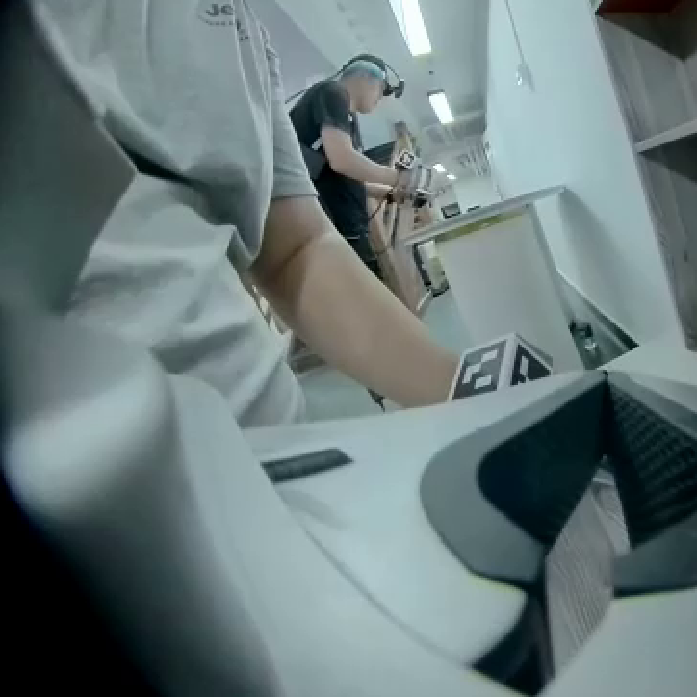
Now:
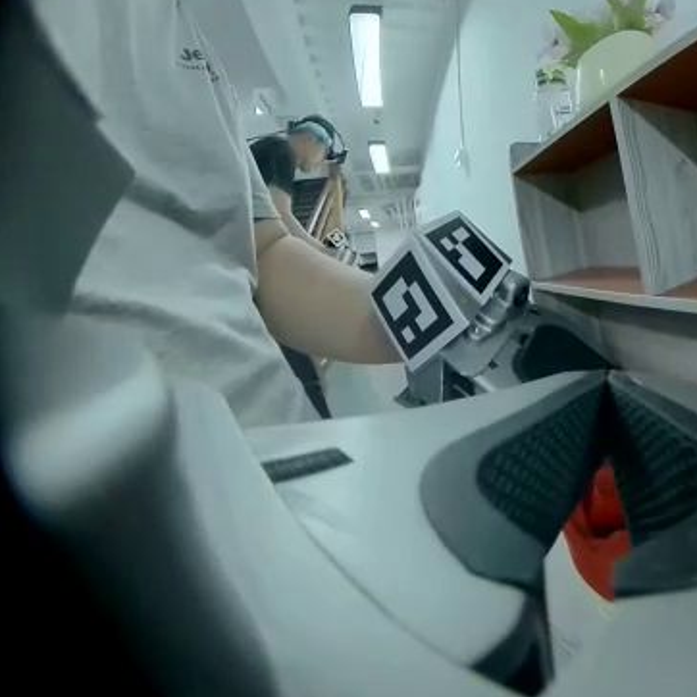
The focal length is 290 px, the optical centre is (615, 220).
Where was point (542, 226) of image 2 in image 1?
[640, 73]
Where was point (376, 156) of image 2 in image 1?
[438, 107]
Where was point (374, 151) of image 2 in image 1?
[435, 101]
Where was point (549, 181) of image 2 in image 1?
[642, 24]
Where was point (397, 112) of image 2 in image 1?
[449, 56]
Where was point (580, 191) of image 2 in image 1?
[684, 29]
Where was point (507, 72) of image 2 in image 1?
out of view
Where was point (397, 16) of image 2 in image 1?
out of view
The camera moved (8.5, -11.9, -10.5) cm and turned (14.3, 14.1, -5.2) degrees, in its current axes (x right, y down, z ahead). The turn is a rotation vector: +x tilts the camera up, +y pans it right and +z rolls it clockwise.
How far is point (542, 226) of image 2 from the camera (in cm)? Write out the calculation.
In image 1: (640, 73)
Lens distortion: too large to triangulate
Estimated depth ≈ 54.1 cm
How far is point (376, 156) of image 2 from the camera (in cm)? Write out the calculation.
In image 1: (438, 107)
Lens distortion: too large to triangulate
Estimated depth ≈ 302.0 cm
